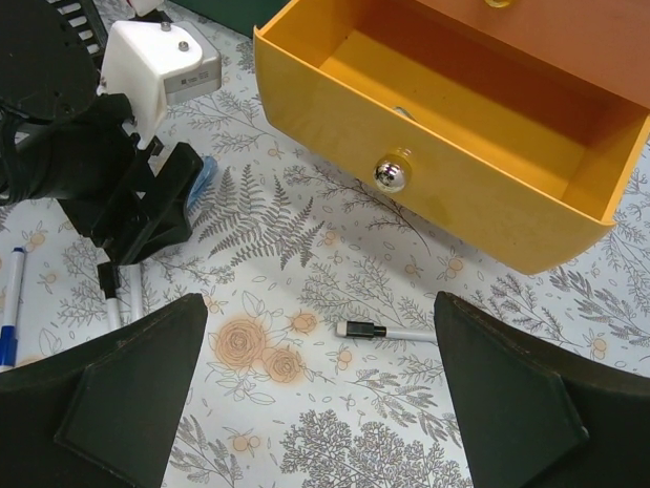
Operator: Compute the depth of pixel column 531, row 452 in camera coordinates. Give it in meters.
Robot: 0.080 m
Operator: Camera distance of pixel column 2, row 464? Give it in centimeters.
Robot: 5.8 cm
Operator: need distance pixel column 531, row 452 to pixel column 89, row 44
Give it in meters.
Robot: 0.436 m
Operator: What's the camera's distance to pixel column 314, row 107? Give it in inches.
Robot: 10.2 in
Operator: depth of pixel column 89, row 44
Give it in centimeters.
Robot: 36.3 cm
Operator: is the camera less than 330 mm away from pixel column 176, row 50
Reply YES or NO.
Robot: YES
